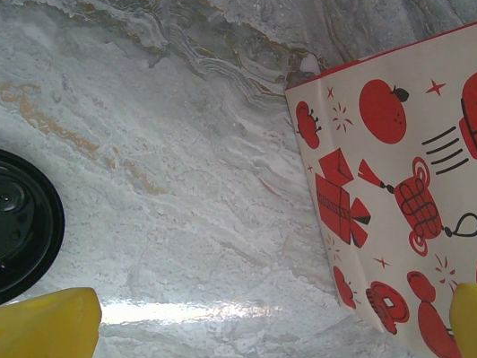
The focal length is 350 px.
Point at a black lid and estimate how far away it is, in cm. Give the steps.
Position in the image: (19, 206)
Endpoints: (20, 158), (20, 293)
Size in pixels = 293 - 158 = 135 px
Actual size ≈ 7.7 cm
Depth = focal length · actual size / size in pixels = 350 · 7.7 / 135 = 20.0 cm
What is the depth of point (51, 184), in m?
0.21
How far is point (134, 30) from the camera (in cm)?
24.0
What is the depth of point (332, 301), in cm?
32.8
